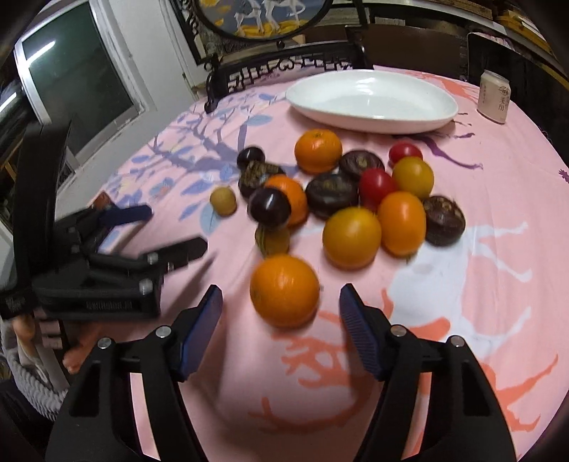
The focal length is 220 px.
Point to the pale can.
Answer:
[494, 101]

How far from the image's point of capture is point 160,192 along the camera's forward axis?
257 millimetres

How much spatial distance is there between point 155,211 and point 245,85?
0.401 meters

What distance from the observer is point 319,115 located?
0.216 metres

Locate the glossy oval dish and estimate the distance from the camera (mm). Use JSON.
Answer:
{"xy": [372, 101], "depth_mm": 272}

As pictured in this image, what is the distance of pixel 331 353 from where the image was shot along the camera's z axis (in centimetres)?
10.7

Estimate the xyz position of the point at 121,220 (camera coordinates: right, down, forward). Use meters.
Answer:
(-0.162, -0.012, 0.177)

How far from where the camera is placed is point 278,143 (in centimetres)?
24.9

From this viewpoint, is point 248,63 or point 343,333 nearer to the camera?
point 343,333

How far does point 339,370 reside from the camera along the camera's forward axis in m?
0.099

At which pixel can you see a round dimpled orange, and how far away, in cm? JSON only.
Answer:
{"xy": [284, 290], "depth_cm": 10.3}

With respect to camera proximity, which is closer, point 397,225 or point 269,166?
point 397,225

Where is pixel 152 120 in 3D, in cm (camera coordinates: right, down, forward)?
(-77.8, -67.3, 102.1)

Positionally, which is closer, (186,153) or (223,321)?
(223,321)

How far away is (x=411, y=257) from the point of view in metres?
0.130

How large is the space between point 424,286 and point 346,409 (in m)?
0.088

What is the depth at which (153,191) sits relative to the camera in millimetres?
268

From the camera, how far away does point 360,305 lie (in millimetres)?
91

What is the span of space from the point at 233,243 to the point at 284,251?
46 millimetres

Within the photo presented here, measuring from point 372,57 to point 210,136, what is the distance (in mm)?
1013
